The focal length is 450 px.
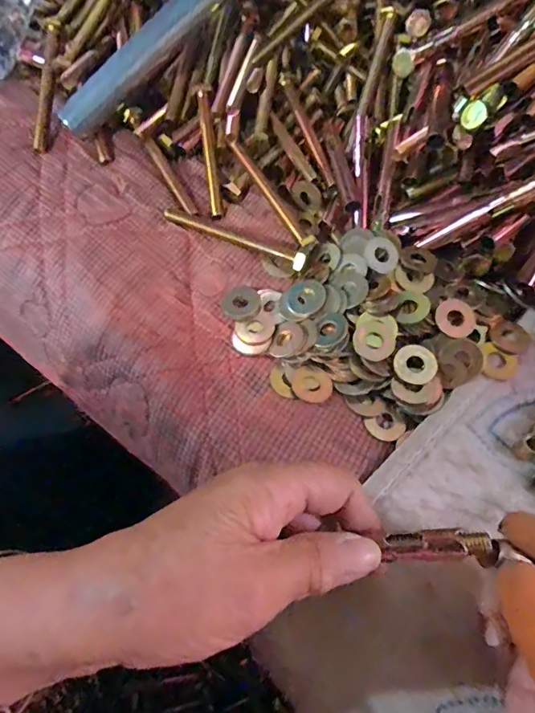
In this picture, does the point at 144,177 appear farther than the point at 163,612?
Yes

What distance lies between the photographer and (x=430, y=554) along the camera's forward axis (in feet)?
0.59

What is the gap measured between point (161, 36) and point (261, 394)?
254mm

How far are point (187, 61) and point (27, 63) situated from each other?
0.428 ft

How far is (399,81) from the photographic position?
1.079 ft

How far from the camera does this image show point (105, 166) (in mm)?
330

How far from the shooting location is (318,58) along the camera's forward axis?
356mm

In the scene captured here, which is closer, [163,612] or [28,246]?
[163,612]

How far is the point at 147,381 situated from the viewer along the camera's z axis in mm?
272

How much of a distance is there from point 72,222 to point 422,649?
32.6 cm

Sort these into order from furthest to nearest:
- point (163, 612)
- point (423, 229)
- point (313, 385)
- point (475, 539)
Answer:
point (423, 229), point (313, 385), point (475, 539), point (163, 612)

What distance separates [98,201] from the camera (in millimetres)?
314

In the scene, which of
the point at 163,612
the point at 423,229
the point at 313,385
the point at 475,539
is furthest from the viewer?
the point at 423,229

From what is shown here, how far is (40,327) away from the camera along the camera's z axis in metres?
0.31

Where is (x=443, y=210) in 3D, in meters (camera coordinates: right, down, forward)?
(0.119, -0.098, 0.301)

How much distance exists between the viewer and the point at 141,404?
27.5 centimetres

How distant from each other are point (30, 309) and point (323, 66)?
11.63 inches

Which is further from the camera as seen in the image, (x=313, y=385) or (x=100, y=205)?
(x=100, y=205)

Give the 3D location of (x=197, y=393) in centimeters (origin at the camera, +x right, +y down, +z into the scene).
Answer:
(-4.1, 2.2, 26.4)

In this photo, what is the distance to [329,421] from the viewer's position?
259 millimetres

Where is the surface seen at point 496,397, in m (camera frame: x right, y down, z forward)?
(0.134, 0.024, 0.261)

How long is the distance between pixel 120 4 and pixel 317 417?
1.190 ft

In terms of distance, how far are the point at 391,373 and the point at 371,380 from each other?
12 millimetres
